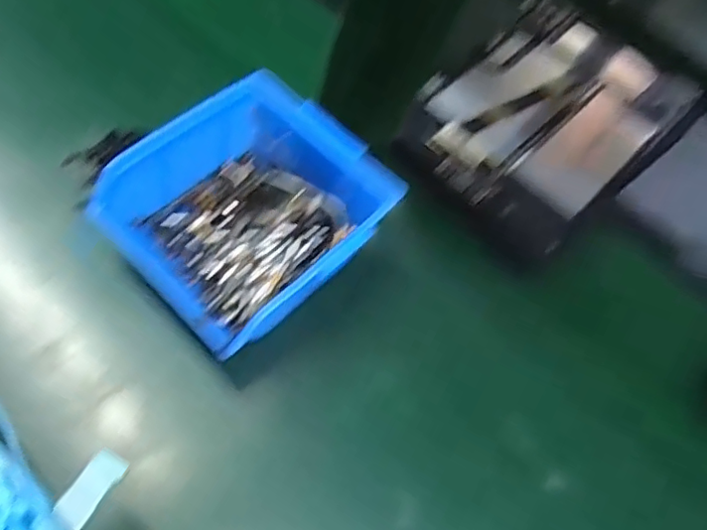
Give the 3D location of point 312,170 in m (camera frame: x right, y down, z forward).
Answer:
(-0.028, -0.061, 0.372)

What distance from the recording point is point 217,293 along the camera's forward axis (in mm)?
329

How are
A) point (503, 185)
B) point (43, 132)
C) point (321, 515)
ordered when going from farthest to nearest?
1. point (43, 132)
2. point (503, 185)
3. point (321, 515)

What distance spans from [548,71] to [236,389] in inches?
14.12

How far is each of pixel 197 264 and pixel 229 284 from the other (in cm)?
2.6

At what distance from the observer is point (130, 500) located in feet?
0.960

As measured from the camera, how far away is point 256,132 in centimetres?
38.1

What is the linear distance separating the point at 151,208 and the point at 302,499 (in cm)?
19.7

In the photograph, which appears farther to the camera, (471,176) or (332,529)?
(471,176)

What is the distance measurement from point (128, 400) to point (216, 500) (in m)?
0.076

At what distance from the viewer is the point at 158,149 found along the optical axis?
32.1 cm

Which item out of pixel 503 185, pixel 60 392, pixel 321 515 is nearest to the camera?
pixel 60 392

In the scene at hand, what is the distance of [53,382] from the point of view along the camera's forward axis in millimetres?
305

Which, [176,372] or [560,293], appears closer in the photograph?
[176,372]

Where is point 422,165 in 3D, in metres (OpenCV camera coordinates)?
(0.046, -0.069, 0.412)

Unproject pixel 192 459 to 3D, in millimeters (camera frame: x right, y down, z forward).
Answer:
(-90, 108, 313)

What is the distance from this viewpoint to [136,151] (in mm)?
308

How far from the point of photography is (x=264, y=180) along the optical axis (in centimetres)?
37.5

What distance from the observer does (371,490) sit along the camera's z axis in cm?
35.9

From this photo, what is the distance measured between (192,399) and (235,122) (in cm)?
17.5

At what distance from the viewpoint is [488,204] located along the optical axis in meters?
0.410

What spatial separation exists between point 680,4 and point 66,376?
928 millimetres
